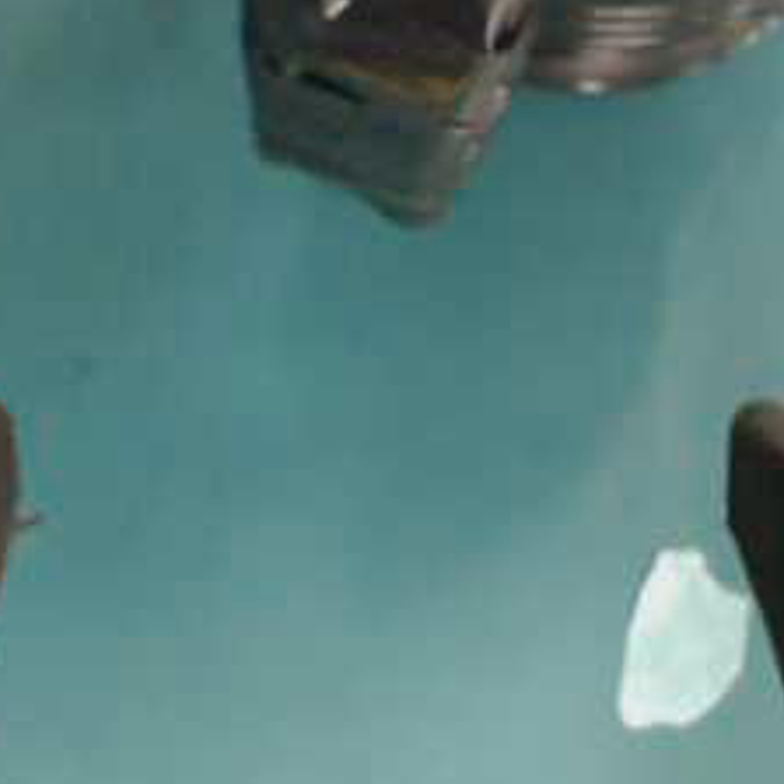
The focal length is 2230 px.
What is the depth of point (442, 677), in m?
0.230
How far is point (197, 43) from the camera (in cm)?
24.5
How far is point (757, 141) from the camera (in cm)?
24.5
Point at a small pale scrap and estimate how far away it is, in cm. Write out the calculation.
Pixel: (684, 635)
Opposite edges: (677, 724), (698, 551)
Size in pixels = √((698 − 677)² + (724 − 551)²) = 174 px
Actual size ≈ 1.8 cm
Depth = focal length × actual size / size in pixels = 2230 × 1.8 / 174 = 23.1 cm
